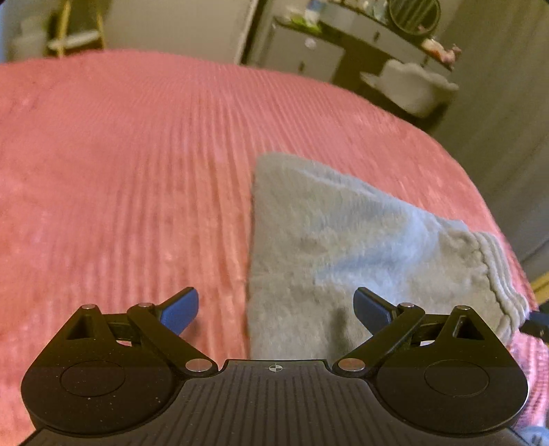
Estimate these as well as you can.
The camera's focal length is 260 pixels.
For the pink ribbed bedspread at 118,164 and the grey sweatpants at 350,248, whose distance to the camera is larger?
pink ribbed bedspread
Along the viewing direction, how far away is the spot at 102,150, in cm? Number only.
23.0
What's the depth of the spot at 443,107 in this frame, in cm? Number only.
127.3
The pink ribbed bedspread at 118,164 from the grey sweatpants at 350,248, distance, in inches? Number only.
9.1
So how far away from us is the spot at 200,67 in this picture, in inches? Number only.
17.0
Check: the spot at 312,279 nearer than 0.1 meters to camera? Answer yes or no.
no
